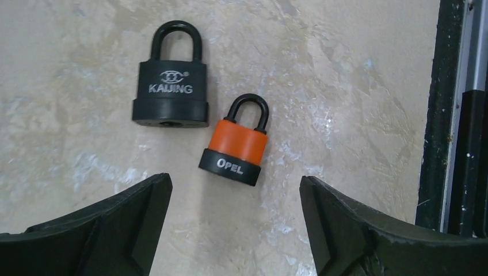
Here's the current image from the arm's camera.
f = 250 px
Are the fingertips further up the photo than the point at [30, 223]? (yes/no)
yes
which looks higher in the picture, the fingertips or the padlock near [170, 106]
the padlock near [170, 106]
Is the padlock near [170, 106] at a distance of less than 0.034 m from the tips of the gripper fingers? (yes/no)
no
